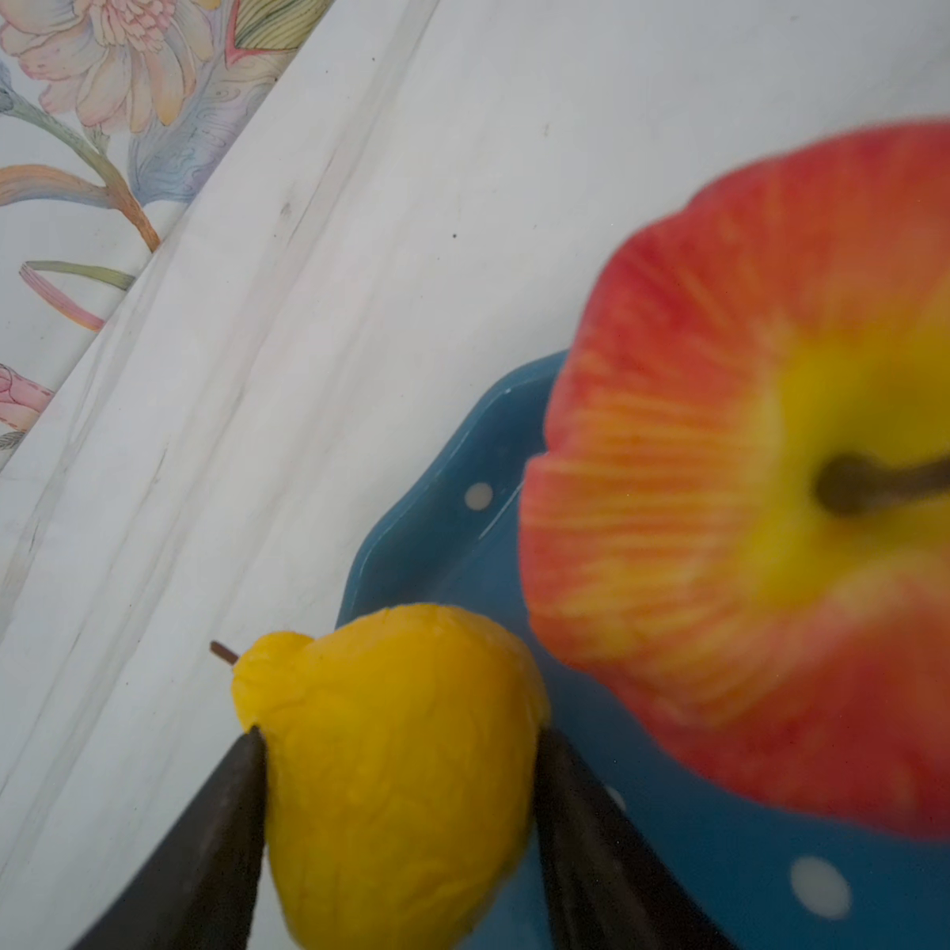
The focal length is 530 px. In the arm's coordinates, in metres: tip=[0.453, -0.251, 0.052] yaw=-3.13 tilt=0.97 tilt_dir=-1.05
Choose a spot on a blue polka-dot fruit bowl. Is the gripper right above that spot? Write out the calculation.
Blue polka-dot fruit bowl: pixel (798, 882)
Where the gripper would land: (403, 764)
Gap right in the picture: about 0.055 m
Gap up in the picture: about -0.015 m
Picture right, in the arm's axes = (cos(yaw), sin(yaw)) = (cos(-3.13), sin(-3.13)) = (-1.000, -0.012)
Picture up, in the arm's axes = (-sin(yaw), cos(yaw)) = (0.012, -1.000)
Move = gap right * picture right + gap up * picture up = 0.055 * (-1.000, -0.012) + (-0.015) * (0.012, -1.000) = (-0.055, 0.014) m
Goal = tip + move = (0.453, -0.251) + (-0.055, 0.014) = (0.398, -0.237) m
Length of the move = sqrt((-0.055)^2 + 0.014^2) = 0.057 m
Lined up (within 0.02 m)? 0.057 >= 0.02, so no
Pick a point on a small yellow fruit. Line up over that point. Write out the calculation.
Small yellow fruit: pixel (402, 714)
Where the gripper would land: (403, 764)
Gap right in the picture: about 0.013 m
Gap up in the picture: about 0.010 m
Picture right, in the arm's axes = (cos(yaw), sin(yaw)) = (cos(-3.13), sin(-3.13)) = (-1.000, -0.012)
Picture up, in the arm's axes = (-sin(yaw), cos(yaw)) = (0.012, -1.000)
Move = gap right * picture right + gap up * picture up = 0.013 * (-1.000, -0.012) + 0.010 * (0.012, -1.000) = (-0.013, -0.010) m
Goal = tip + move = (0.453, -0.251) + (-0.013, -0.010) = (0.440, -0.261) m
Length of the move = sqrt((-0.013)^2 + (-0.010)^2) = 0.016 m
Lined up already (within 0.02 m)? 0.016 < 0.02, so yes
